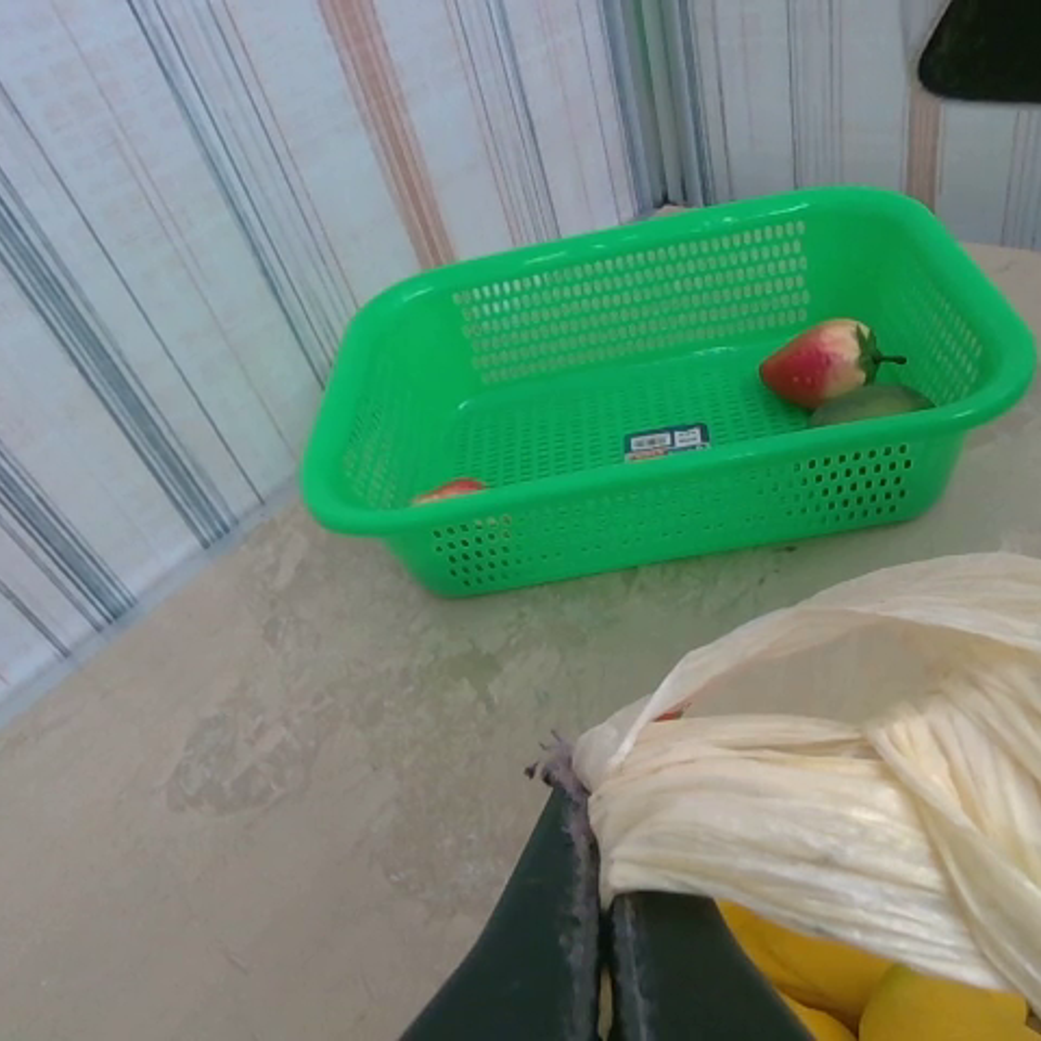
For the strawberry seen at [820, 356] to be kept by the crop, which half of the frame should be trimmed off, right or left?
left
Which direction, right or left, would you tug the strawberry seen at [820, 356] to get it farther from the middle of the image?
right
